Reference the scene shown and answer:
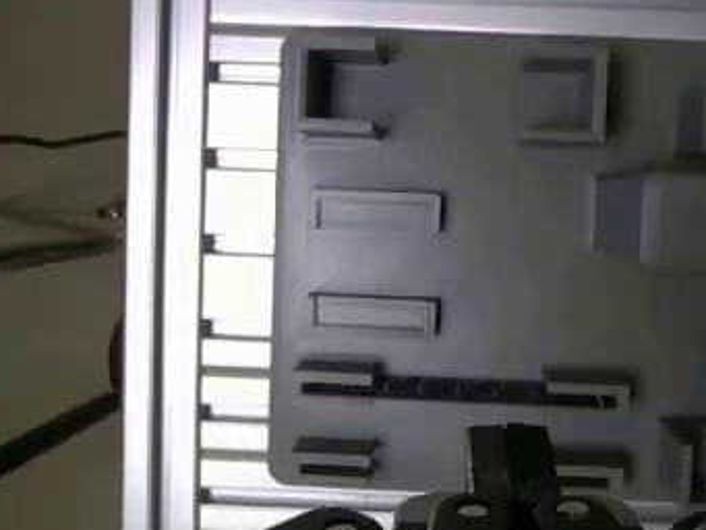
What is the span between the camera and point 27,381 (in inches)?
48.74

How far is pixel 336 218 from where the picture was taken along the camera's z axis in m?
0.36

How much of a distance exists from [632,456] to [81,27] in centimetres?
104.6

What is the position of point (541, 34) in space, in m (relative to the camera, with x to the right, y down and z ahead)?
(0.085, -0.104, 0.358)

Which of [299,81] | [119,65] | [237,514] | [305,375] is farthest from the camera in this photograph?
[119,65]

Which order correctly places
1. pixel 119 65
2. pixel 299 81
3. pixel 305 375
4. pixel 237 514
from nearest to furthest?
pixel 299 81
pixel 305 375
pixel 237 514
pixel 119 65

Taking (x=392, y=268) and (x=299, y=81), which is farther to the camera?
(x=392, y=268)

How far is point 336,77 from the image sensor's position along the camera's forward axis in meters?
0.37

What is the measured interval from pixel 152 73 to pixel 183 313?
11.1 centimetres

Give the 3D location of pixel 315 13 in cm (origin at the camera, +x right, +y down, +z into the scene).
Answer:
(-1.6, -11.4, 37.2)

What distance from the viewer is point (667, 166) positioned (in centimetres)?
35.2

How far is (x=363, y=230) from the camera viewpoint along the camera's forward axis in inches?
14.43

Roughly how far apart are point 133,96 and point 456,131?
14.9 centimetres

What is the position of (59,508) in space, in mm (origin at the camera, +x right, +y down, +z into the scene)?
(-424, 354, 1251)

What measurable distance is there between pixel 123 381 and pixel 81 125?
2.875ft

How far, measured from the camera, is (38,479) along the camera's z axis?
1.25 m

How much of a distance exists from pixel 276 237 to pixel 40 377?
0.97m

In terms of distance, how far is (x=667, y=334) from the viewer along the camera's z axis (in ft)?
1.17

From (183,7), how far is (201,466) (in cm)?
21.4

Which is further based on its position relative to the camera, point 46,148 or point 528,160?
point 46,148

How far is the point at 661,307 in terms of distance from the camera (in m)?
0.36

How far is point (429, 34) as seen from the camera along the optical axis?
36.2cm

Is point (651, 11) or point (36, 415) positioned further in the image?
point (36, 415)
